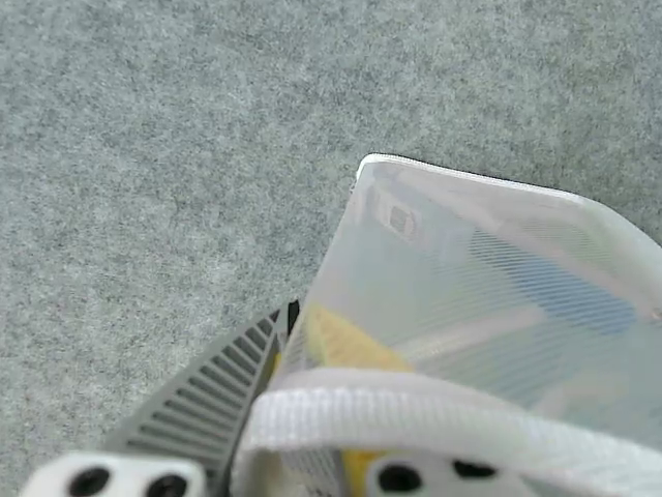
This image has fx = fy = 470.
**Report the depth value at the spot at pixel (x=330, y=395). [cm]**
Close to 6.5 cm.

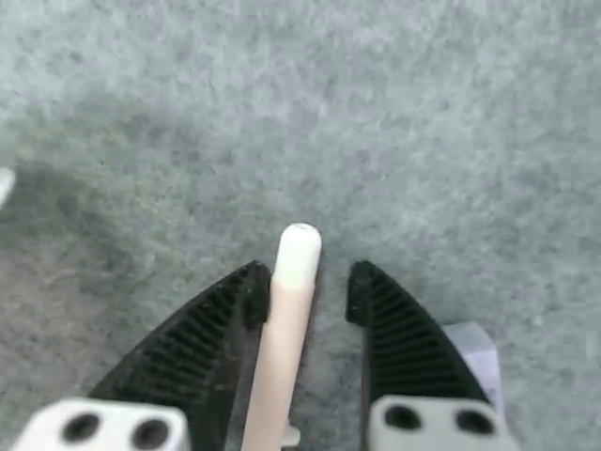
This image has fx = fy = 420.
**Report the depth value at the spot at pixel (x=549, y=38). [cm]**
Close to 10.0 cm.

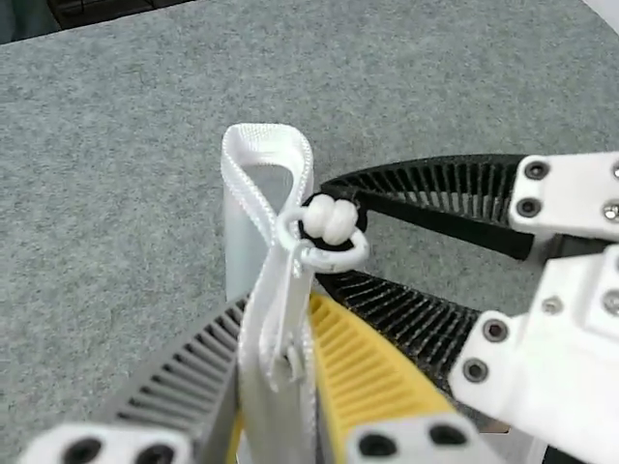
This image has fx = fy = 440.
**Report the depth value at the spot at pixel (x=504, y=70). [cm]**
Close to 52.1 cm.

